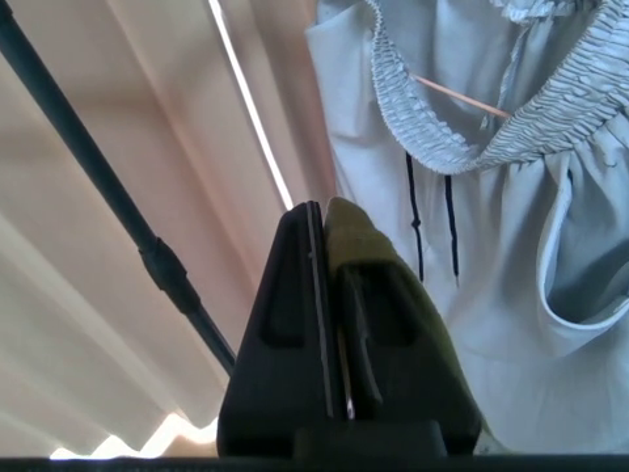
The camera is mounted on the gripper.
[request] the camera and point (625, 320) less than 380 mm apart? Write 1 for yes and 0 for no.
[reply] 1
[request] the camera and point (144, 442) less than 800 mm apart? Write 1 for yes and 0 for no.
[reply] 0
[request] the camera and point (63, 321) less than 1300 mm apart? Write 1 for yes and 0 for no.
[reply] 1
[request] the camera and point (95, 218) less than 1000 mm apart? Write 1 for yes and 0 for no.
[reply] 1
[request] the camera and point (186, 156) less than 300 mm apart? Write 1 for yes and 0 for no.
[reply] 0
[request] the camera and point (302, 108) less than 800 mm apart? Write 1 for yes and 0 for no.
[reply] 1
